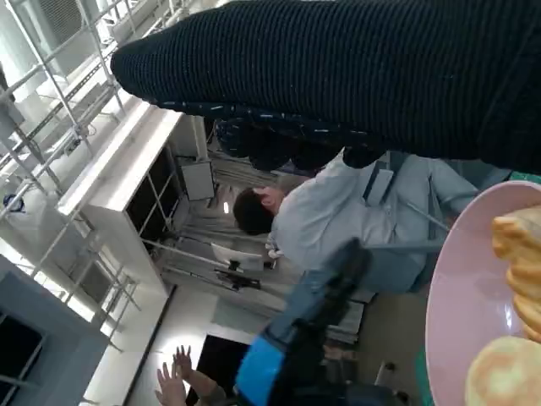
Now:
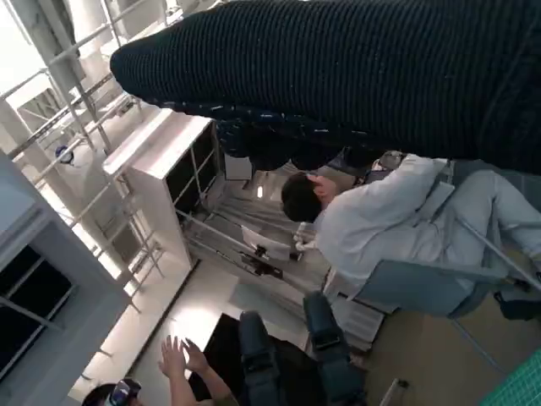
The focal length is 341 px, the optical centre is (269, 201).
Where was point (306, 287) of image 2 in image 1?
[286, 292]
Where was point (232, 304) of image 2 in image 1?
[215, 324]
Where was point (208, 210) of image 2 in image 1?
[176, 234]
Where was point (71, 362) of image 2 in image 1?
out of view
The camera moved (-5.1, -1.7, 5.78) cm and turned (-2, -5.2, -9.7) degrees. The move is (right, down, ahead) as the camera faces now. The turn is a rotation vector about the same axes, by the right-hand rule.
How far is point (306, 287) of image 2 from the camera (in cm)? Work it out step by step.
Same point in image 1: (286, 292)
Lens distortion: small
Corrected for the turn = (286, 292) rotated by (2, 5.2, 9.7) degrees = (302, 284)
Disparity in x = 302 - 306 = -4 px, too small to triangulate
Depth by eye ≈ 443.5 cm
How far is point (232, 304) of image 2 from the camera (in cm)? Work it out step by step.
Same point in image 1: (215, 324)
Lens distortion: small
Corrected for the turn = (215, 324) rotated by (2, 5.2, 9.7) degrees = (228, 301)
Disparity in x = 228 - 232 = -4 px, too small to triangulate
Depth by eye ≈ 443.4 cm
